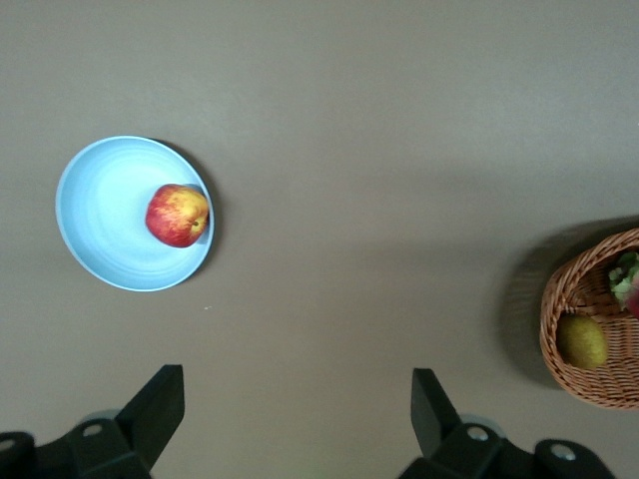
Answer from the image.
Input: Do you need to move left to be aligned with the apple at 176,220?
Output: Yes.
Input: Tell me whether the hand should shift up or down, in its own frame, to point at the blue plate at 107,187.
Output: Up.
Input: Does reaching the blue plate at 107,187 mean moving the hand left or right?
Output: Left.
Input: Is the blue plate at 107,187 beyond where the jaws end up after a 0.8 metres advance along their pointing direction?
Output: No.
